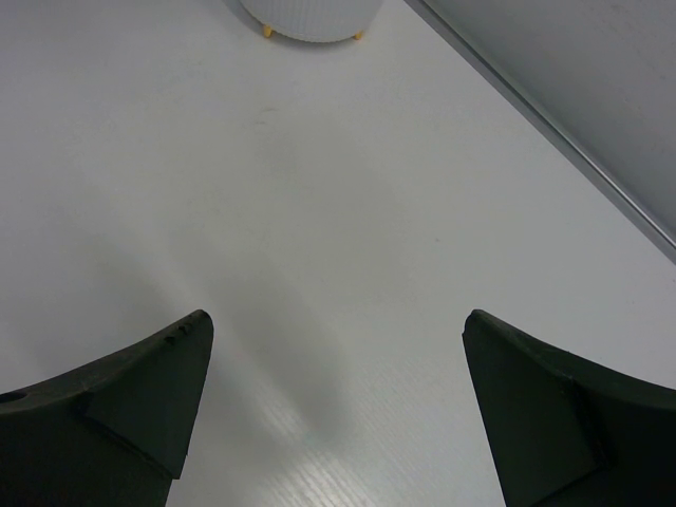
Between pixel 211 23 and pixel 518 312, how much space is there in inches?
14.53

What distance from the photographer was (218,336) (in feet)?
0.91

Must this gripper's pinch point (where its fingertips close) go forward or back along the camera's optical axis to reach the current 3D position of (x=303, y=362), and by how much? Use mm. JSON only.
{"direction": "forward", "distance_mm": 137}

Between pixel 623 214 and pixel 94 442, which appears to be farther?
pixel 623 214

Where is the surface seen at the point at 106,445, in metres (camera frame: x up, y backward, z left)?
(-0.037, -0.081, 0.047)

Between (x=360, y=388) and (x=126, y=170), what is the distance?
23.3 centimetres

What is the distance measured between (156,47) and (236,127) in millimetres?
102

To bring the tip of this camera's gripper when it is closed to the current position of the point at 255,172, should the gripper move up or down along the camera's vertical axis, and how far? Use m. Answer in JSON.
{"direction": "up", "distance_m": 0.090}

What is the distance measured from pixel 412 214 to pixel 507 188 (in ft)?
0.34

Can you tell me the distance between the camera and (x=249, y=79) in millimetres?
361

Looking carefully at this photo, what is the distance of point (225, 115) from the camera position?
34.2 centimetres

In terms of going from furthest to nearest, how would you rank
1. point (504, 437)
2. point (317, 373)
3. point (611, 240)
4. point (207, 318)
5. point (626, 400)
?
point (611, 240) > point (317, 373) > point (207, 318) > point (504, 437) > point (626, 400)

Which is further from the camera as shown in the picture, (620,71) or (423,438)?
(620,71)

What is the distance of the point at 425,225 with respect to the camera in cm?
34.9

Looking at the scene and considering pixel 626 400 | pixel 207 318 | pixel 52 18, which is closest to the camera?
pixel 626 400

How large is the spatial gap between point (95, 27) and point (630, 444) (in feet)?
1.43

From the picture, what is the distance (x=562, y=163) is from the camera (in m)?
0.41

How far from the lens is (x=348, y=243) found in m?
0.33

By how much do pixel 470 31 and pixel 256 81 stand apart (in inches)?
10.95

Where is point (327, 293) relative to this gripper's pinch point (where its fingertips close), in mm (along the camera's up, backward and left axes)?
(-4, -159, 9)

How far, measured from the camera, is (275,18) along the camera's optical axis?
13.91 inches

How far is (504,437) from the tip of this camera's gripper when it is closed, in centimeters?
6.4

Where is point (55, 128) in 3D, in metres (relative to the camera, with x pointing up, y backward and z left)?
(0.095, -0.304, 0.213)

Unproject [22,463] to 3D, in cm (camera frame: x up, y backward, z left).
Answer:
(-3.0, -6.0, 4.7)

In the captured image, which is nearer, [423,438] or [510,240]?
[423,438]

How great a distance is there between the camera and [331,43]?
0.40m

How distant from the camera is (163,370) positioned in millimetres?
107
